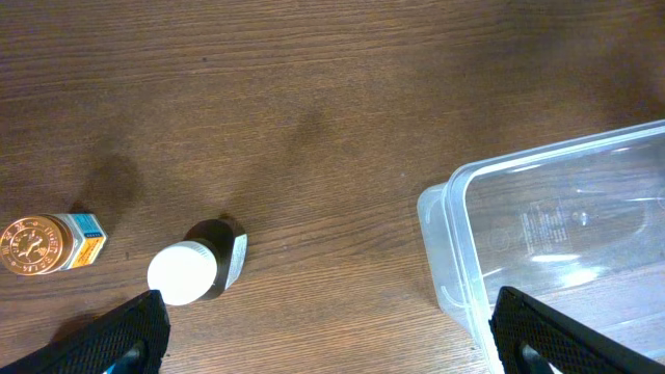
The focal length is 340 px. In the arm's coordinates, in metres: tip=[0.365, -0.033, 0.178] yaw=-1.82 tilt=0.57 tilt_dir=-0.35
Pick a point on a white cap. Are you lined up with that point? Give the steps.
White cap: at (198, 267)
Going straight down, the gripper lands at: (316, 252)
Offset right in the picture ≈ -0.061 m
Offset up in the picture ≈ 0.001 m
Picture right, in the arm's axes = (cos(yaw), sin(yaw)) = (cos(-1.82), sin(-1.82)) = (-0.247, -0.969)
Picture up, in the arm's axes = (-sin(yaw), cos(yaw)) = (0.969, -0.247)
Move = offset right * picture right + offset up * picture up = -0.061 * (-0.247, -0.969) + 0.001 * (0.969, -0.247) = (0.016, 0.059) m
New position = tip + move = (0.365, -0.033) + (0.016, 0.059) = (0.381, 0.026) m
Length of the move = sqrt(0.016^2 + 0.059^2) = 0.061 m
Lined up (within 0.02 m)? 0.061 >= 0.02, so no
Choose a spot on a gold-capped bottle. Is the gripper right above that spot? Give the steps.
Gold-capped bottle: at (48, 244)
Going straight down, the gripper lands at: (316, 252)
Offset right in the picture ≈ -0.175 m
Offset up in the picture ≈ 0.008 m
Picture right, in the arm's axes = (cos(yaw), sin(yaw)) = (cos(-1.82), sin(-1.82)) = (-0.247, -0.969)
Picture up, in the arm's axes = (-sin(yaw), cos(yaw)) = (0.969, -0.247)
Move = offset right * picture right + offset up * picture up = -0.175 * (-0.247, -0.969) + 0.008 * (0.969, -0.247) = (0.051, 0.168) m
New position = tip + move = (0.365, -0.033) + (0.051, 0.168) = (0.416, 0.135) m
Length of the move = sqrt(0.051^2 + 0.168^2) = 0.176 m
Lined up (within 0.02 m)? 0.176 >= 0.02, so no
